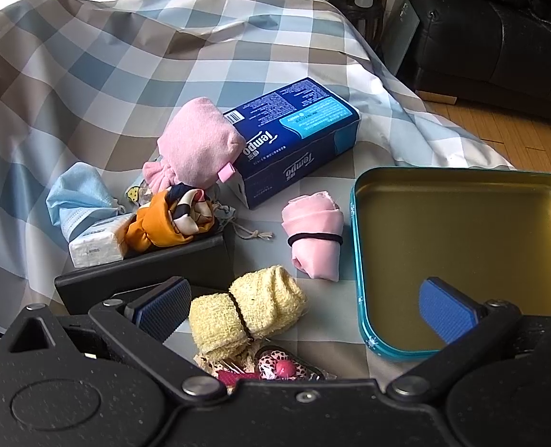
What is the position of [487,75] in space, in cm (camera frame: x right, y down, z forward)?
(67.2, -46.7, 91.6)

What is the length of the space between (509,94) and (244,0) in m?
0.930

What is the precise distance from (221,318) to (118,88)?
16.24 inches

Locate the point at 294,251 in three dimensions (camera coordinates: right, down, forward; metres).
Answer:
(0.017, 0.026, 0.326)

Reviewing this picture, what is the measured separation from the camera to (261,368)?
0.877 feet

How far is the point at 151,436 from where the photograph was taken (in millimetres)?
48

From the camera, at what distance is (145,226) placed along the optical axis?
0.304m

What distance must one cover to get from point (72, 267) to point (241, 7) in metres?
0.605

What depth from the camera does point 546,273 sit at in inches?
12.41

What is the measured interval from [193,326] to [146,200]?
0.530 ft

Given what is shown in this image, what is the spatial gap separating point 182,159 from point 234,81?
10.12 inches

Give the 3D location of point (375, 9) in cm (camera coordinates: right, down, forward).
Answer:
(33.3, -73.4, 102.2)

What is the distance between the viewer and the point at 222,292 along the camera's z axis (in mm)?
311

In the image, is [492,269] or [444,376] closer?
[444,376]

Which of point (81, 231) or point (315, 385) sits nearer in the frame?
point (315, 385)

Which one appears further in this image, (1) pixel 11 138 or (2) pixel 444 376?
(1) pixel 11 138

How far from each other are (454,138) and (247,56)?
36.1 cm

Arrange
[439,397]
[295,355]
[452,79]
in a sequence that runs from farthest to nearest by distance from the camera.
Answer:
[452,79], [295,355], [439,397]

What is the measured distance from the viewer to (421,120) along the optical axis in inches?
18.93

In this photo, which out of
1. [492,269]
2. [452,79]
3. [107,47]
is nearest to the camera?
[492,269]

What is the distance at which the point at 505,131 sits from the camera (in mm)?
1017

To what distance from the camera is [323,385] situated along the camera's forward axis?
0.205 ft

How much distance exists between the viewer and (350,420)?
5.3cm
